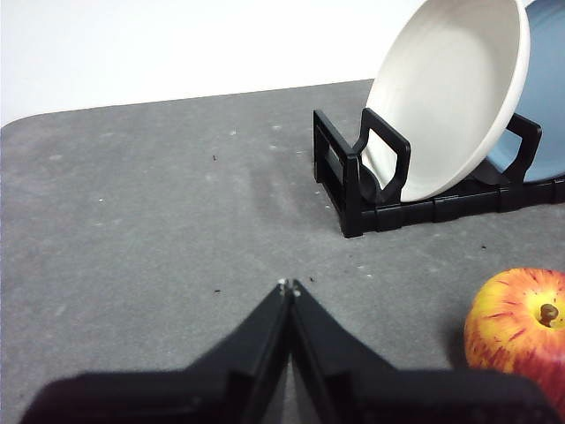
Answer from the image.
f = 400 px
[INFO] distance from fingertips to the white plate at <446, 93> (centimetres): 31.6
[INFO] the apple at <521, 328> sideways distance from gripper (centimetres; use signs: + is left): -10.6
[INFO] forward gripper travel left to the apple at <521, 328> (centimetres): 3.9
